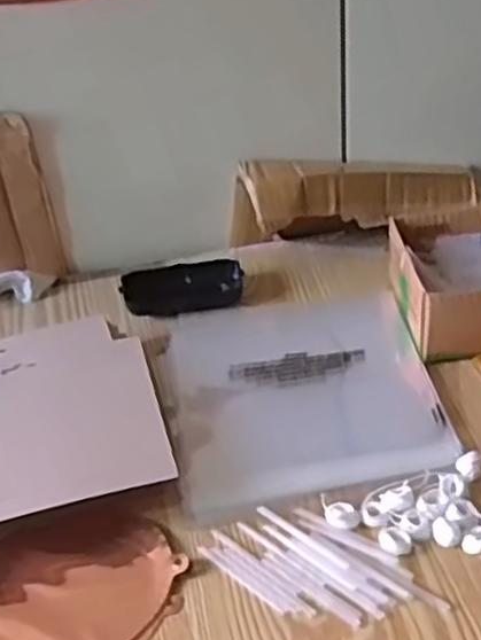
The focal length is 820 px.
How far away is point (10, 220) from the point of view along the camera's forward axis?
2.668 ft

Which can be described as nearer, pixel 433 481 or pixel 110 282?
pixel 433 481

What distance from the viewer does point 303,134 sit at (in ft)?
2.697

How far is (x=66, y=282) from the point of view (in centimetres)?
83.0

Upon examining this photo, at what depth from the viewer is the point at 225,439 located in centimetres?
63.3

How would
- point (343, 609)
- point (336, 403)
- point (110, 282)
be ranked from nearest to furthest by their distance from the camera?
point (343, 609) → point (336, 403) → point (110, 282)

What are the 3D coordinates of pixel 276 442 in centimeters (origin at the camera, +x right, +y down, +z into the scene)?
(2.8, 9.5, 62.6)

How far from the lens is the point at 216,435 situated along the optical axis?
637mm

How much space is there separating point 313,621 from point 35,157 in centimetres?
48.8

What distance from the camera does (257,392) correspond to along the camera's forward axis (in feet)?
2.188

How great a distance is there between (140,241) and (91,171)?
0.083 metres

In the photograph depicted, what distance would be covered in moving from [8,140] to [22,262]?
13.4cm

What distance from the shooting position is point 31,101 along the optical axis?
29.72 inches

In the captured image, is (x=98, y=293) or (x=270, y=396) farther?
(x=98, y=293)

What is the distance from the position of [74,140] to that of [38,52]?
0.079 meters

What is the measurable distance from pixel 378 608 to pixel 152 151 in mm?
489

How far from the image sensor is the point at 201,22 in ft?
2.511

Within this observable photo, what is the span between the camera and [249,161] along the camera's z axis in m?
0.820

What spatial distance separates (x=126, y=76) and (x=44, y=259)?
19.2cm

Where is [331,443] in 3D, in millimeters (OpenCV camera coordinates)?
(70, 95, 621)

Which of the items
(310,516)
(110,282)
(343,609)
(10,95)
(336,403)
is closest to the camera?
(343,609)

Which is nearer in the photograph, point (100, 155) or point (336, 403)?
point (336, 403)

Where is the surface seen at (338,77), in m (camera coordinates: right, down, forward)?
(0.094, -0.228, 0.797)
